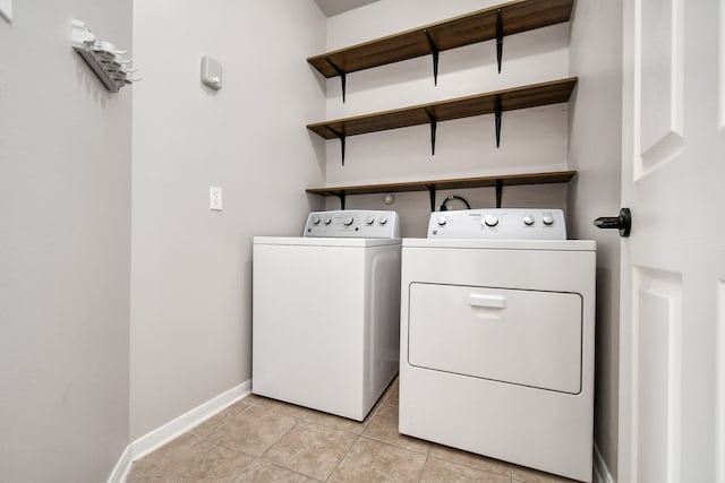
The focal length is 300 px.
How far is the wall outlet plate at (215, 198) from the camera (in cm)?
150.3
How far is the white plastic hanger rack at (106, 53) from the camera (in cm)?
84.5
